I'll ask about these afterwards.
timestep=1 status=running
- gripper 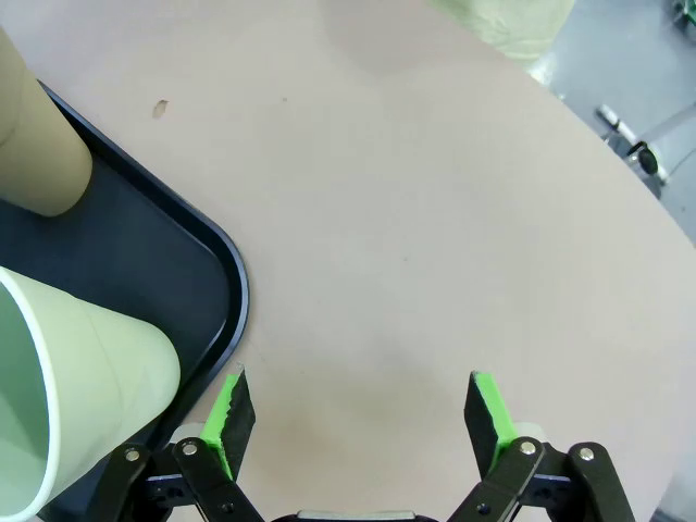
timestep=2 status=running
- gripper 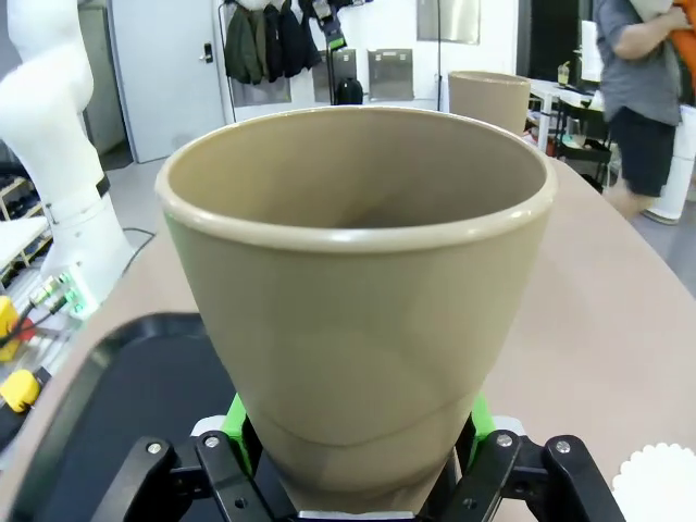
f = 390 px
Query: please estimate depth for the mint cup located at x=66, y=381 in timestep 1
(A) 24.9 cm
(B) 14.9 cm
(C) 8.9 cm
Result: C
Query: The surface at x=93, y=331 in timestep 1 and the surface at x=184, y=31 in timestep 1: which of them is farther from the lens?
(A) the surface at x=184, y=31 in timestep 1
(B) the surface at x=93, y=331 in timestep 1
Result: A
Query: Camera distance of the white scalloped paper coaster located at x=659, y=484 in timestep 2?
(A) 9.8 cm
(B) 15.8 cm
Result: B
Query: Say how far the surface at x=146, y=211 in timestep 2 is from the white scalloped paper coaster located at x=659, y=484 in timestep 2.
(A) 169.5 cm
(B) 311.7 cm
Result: B
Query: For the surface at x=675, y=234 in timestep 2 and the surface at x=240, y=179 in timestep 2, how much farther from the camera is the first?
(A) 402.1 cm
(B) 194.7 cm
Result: B
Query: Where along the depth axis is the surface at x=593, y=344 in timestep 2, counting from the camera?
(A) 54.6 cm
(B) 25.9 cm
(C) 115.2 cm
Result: B
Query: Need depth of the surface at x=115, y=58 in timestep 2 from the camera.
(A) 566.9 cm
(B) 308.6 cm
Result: B
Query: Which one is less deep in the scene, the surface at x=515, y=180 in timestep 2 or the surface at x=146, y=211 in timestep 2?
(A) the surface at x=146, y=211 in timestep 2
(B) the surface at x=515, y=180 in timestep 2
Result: B
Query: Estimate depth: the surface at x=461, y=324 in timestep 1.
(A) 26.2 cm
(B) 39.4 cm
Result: A
